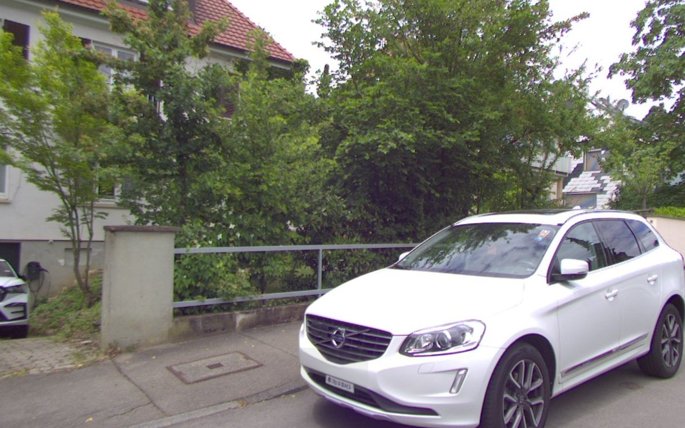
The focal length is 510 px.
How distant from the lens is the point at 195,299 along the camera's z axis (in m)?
6.29

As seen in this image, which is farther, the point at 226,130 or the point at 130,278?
the point at 226,130

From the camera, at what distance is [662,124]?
2394 centimetres

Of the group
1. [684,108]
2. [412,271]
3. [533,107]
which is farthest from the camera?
[684,108]

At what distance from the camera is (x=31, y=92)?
32.1 ft

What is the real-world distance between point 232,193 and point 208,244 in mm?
1023

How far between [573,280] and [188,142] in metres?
5.04

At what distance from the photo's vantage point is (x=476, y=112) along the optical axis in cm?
862

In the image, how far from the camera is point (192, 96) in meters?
6.62

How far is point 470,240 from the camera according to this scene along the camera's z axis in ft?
18.7

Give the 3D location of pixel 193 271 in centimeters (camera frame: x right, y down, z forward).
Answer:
(-193, 72, 664)

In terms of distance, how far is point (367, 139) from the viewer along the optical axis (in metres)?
7.80

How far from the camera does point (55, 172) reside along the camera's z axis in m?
10.1

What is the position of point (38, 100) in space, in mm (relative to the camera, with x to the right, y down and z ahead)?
(-5366, -1931, 8997)

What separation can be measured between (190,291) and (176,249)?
0.70 meters

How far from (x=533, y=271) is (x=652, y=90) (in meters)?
23.2

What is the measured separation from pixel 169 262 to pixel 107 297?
1.31 m

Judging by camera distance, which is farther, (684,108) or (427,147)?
(684,108)

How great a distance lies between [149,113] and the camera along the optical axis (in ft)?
22.6

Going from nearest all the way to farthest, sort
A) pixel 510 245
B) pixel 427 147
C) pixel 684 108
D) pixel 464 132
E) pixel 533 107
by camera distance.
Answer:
pixel 510 245, pixel 464 132, pixel 427 147, pixel 533 107, pixel 684 108

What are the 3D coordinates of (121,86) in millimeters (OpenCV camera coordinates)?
(-3061, -1690, 7076)

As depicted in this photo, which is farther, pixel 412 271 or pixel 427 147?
pixel 427 147

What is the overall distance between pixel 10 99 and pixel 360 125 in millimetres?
6198
